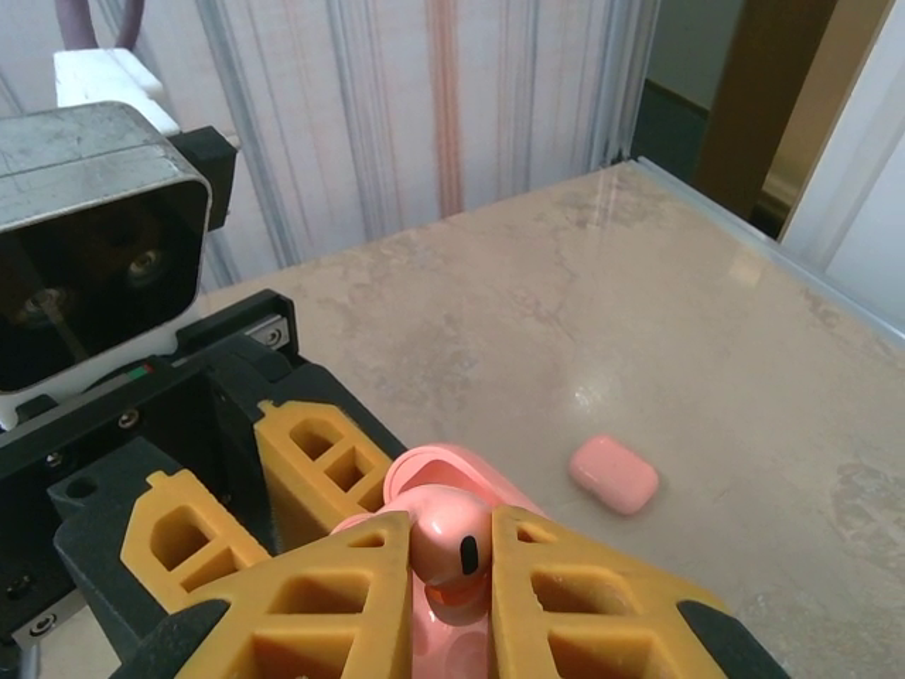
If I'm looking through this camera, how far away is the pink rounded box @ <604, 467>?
40.6 cm.

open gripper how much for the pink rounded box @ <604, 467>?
5.8 cm.

